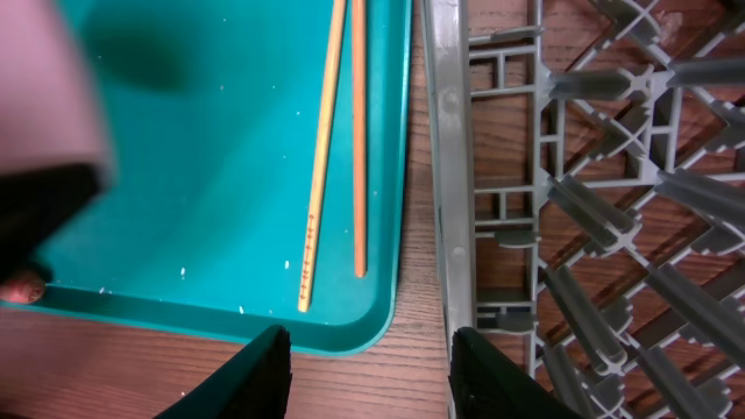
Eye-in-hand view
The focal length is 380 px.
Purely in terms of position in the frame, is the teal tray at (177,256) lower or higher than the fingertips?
higher
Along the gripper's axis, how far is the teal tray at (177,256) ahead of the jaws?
approx. 166 mm
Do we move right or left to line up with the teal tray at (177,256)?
left
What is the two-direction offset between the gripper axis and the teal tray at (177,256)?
left by 143 mm, then down by 77 mm
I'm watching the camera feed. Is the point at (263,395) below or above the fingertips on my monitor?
below
